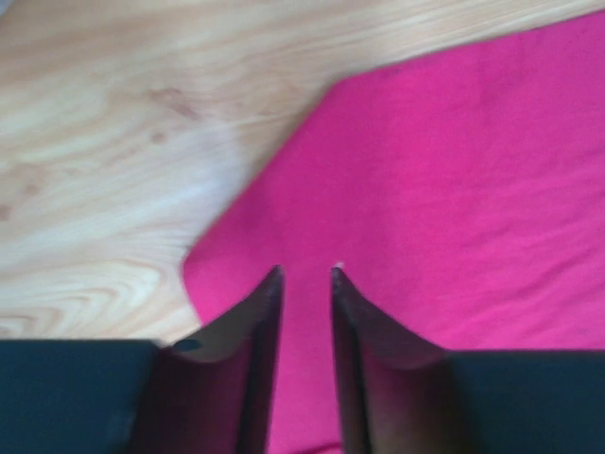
Q: Looking at the image, is the pink cloth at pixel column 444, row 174 situated on the gripper's left or right?
A: The pink cloth is positioned to the gripper's right.
Q: how far do I still have to push forward to be even with the pink cloth
Report lengths in cm.
A: In the gripper's forward direction, the gap from the tips to the pink cloth measures 8.2 cm.
